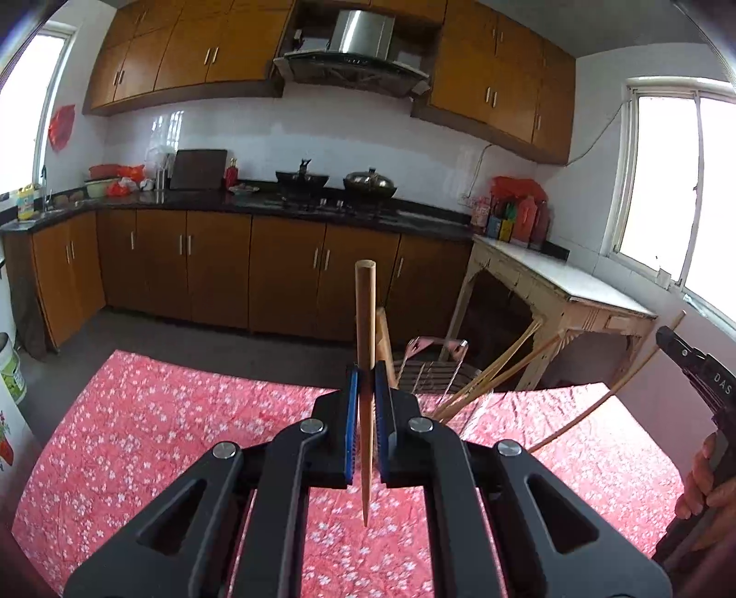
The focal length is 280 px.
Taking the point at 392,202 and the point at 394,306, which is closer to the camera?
the point at 394,306

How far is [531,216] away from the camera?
5.279 feet

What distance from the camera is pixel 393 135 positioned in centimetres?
169.3

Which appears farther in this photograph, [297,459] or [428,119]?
[428,119]

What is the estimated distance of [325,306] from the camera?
154.0 cm

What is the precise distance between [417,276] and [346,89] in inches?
52.93

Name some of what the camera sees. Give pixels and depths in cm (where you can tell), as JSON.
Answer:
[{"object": "table", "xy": [152, 414], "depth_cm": 30.7}, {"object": "chopstick", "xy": [365, 322], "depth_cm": 10.7}, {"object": "wire holder", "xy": [433, 373]}]

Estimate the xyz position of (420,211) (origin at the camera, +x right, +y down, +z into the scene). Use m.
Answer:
(0.374, -0.622, 1.924)

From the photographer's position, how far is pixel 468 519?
43 mm

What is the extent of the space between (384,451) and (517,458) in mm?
38

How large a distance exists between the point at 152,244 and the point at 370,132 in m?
1.529

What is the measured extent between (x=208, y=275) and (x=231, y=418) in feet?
4.108

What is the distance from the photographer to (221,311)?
147.5cm

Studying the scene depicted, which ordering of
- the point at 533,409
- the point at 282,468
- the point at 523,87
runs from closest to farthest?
the point at 282,468, the point at 533,409, the point at 523,87

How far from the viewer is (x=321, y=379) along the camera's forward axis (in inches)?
54.06

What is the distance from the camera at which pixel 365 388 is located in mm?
115

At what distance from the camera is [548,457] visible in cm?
36.8

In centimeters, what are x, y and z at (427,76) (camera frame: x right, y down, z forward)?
(32.6, -120.8, 116.2)
